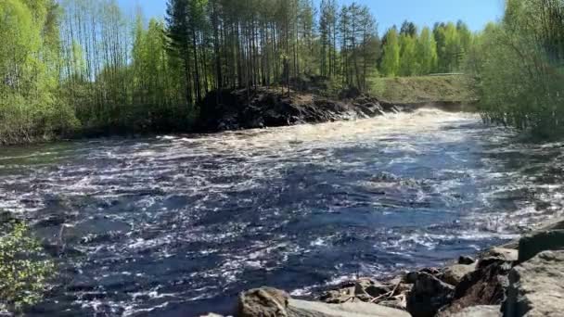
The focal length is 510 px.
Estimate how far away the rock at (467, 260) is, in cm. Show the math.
Opposite edges: (457, 259), (475, 260)
Physical span ~ 39.6 cm
Apparent span = sqrt((475 - 457)**2 + (260 - 259)**2) = 18 px
Distance = focal length * physical span / apparent span = 510 * 39.6 / 18 = 1122.0 cm
